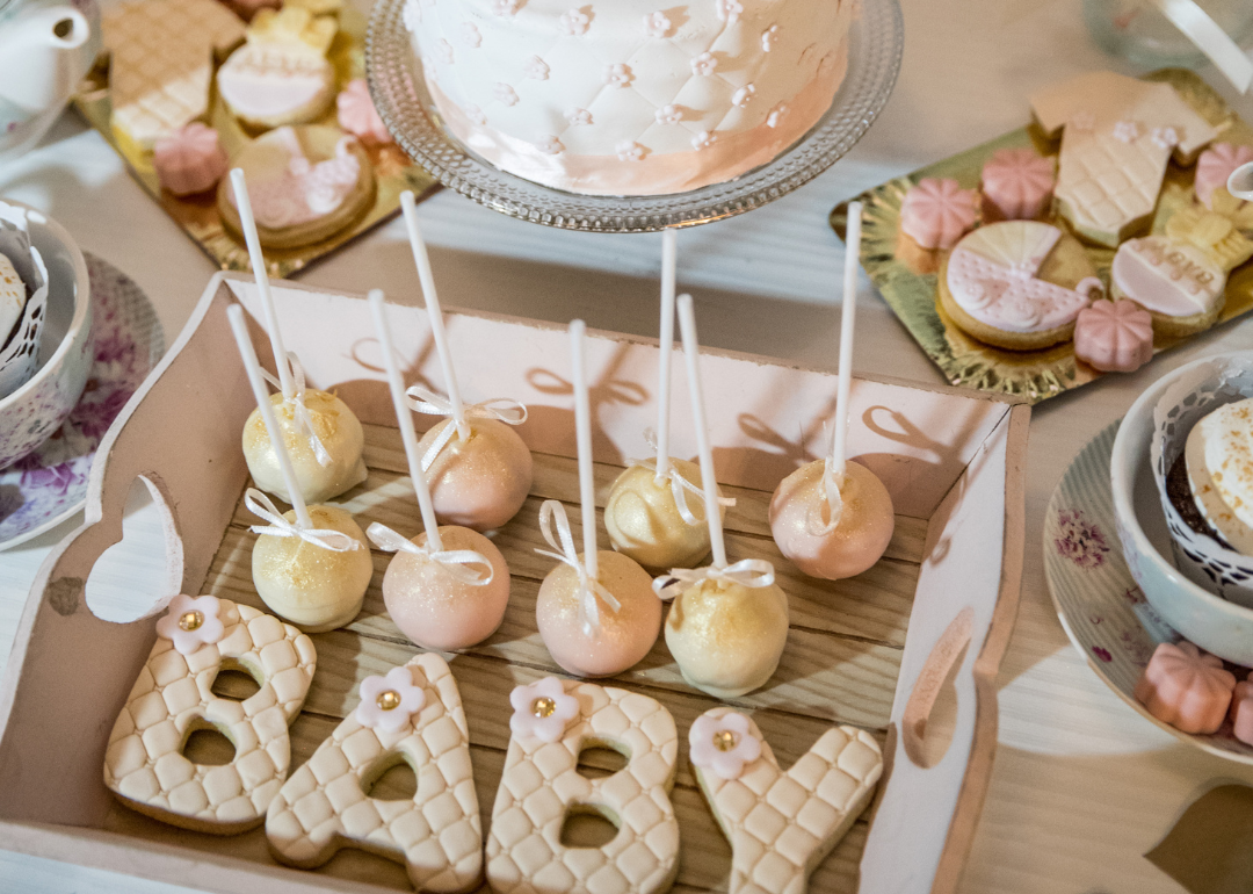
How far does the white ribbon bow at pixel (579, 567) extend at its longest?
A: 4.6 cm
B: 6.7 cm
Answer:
A
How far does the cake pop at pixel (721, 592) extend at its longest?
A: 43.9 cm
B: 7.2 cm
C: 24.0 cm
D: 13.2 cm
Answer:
D
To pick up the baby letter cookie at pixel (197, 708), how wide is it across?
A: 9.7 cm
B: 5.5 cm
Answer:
B
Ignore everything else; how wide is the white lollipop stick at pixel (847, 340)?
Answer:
0.4 cm.
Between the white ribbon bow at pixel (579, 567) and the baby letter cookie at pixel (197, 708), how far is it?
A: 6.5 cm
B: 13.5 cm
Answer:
B
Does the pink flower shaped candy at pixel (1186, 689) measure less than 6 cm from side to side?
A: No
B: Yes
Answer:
B
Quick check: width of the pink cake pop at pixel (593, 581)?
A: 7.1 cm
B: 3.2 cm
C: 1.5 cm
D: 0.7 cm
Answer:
B
